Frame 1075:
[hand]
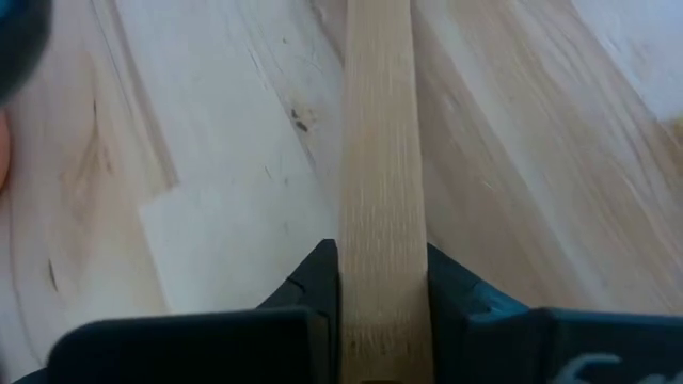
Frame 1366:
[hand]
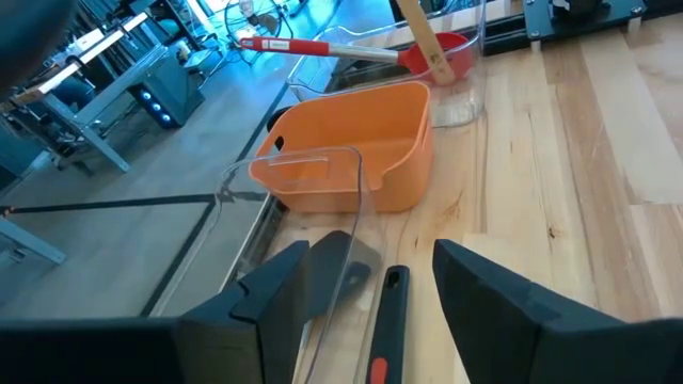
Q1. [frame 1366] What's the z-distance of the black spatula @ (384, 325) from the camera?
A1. 0.275 meters

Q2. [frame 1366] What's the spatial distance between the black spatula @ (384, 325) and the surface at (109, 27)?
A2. 3.898 meters

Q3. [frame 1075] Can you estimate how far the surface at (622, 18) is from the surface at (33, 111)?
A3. 0.234 meters

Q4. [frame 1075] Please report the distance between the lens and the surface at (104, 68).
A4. 0.150 meters

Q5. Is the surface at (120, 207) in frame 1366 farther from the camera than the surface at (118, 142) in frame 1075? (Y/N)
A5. Y

